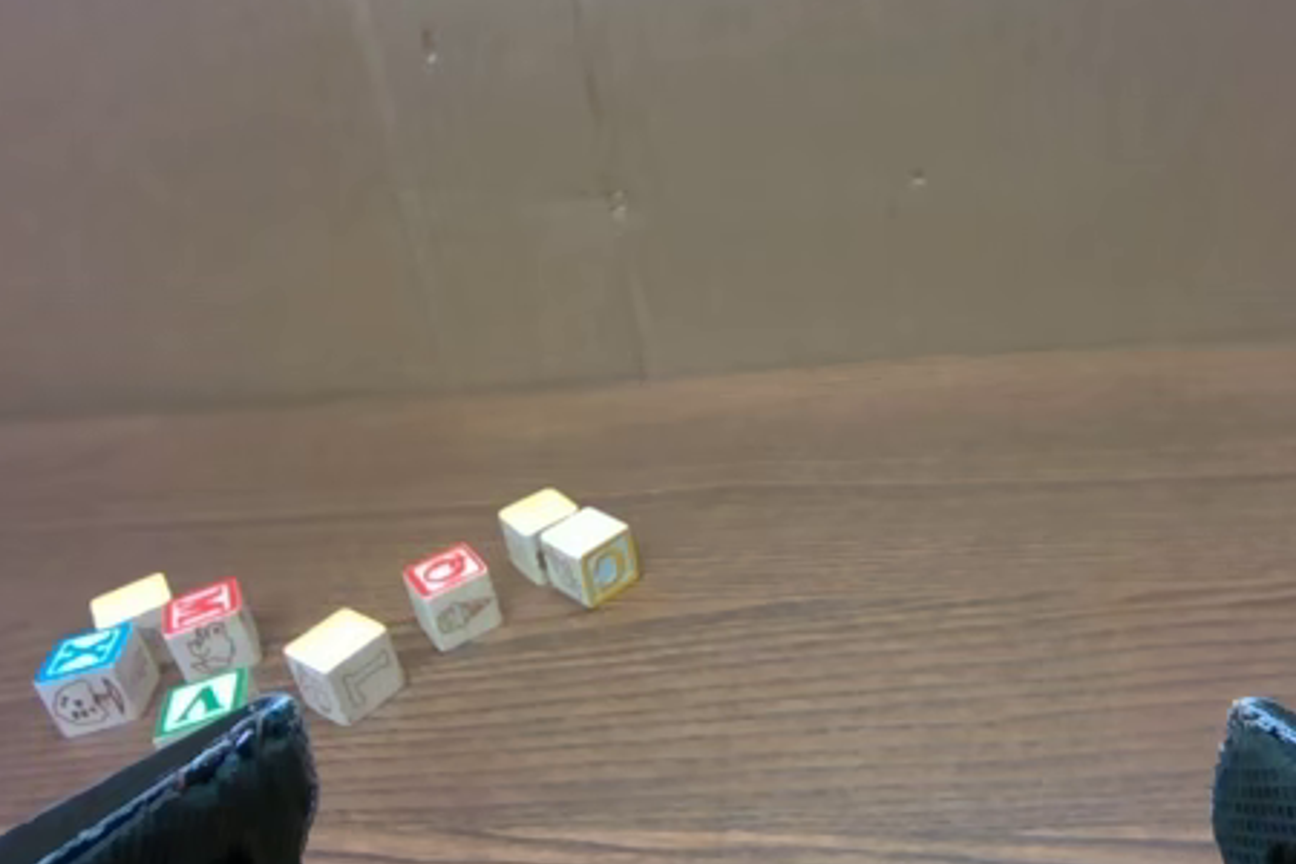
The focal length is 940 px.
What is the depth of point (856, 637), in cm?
38.1
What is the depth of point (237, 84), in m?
0.604
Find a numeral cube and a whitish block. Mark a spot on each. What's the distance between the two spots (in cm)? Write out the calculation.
Numeral cube: at (211, 637), depth ~ 40.0 cm
Whitish block: at (96, 678), depth ~ 37.7 cm
Offset in the image plane ~ 3.6 cm
Depth offset = 40.0 - 37.7 = 2.3 cm
Total distance = sqrt(offset in the image plane**2 + depth offset**2) = sqrt(3.6**2 + 2.3**2) = 4.3 cm
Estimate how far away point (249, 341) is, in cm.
68.6
